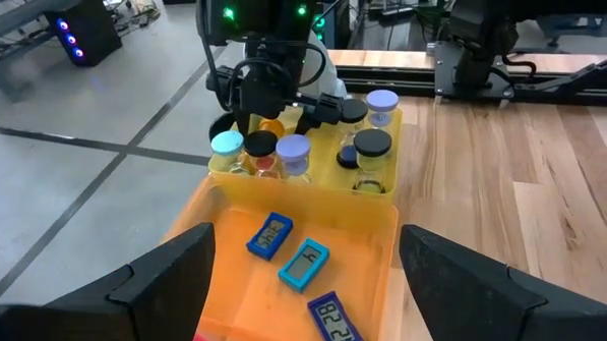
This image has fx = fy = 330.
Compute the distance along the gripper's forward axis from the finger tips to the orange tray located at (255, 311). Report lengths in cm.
The orange tray located at (255, 311): 20.9 cm.
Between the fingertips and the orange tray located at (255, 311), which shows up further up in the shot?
In the shot, the fingertips appear further up.
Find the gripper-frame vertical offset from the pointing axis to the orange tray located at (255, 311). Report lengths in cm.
20.9 cm down in the tool frame.
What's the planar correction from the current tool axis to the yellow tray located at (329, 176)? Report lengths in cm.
Shift 6.0 cm to the right and 10.5 cm down.
